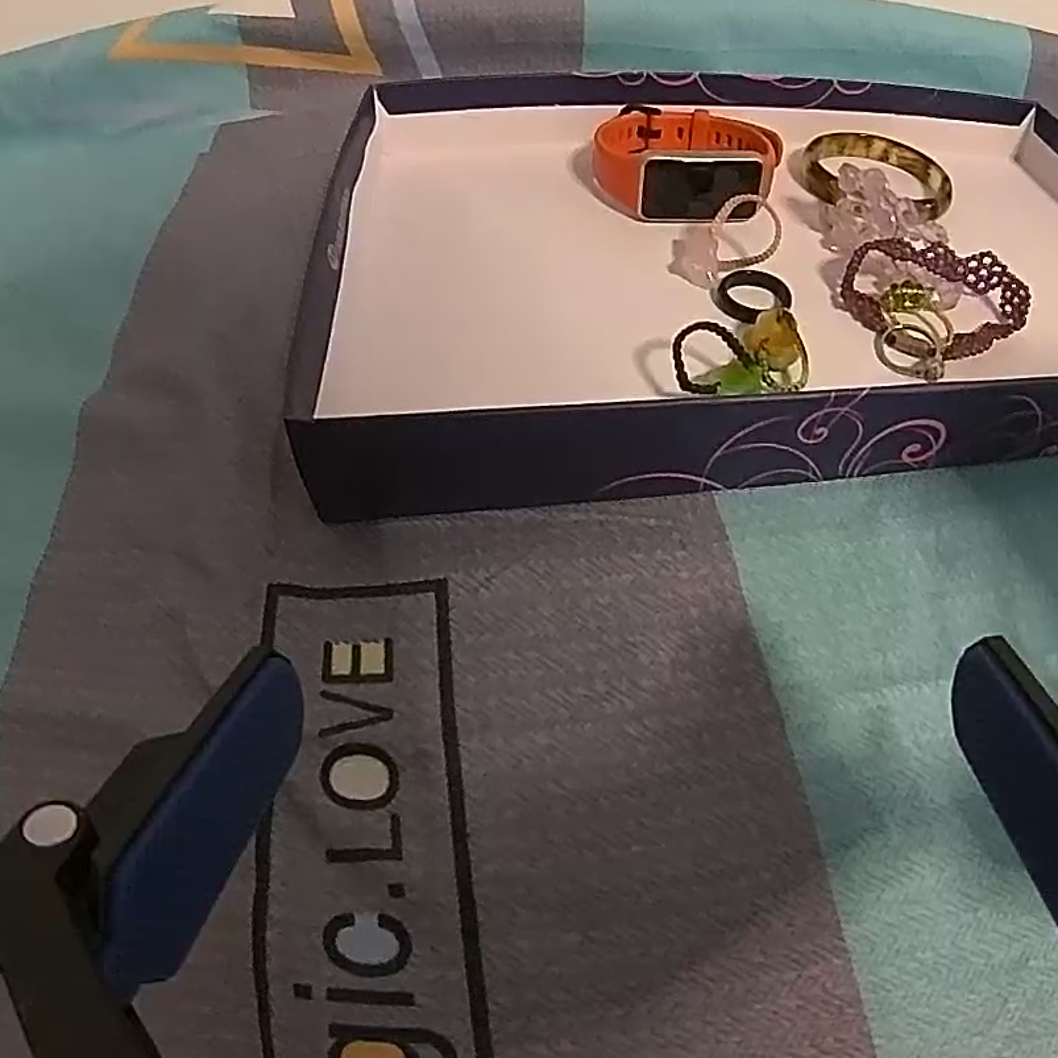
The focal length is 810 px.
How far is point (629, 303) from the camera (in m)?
0.24
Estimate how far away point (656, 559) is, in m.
0.17
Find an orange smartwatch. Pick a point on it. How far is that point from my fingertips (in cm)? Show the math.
Where the fingertips would meet: at (623, 632), depth ≈ 13.1 cm
Orange smartwatch: at (658, 164), depth ≈ 25.2 cm
Ahead = object depth - fingertip depth = 25.2 - 13.1 = 12.1 cm
Right of the fingertips ≈ 1.1 cm
Down from the fingertips ≈ -11.7 cm
Straight-line distance = sqrt(ahead^2 + right^2 + down^2) = sqrt(12.1^2 + 1.1^2 + (-11.7)^2) = 16.9 cm
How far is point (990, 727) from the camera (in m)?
0.10
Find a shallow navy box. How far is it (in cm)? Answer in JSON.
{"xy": [482, 324], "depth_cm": 22.5}
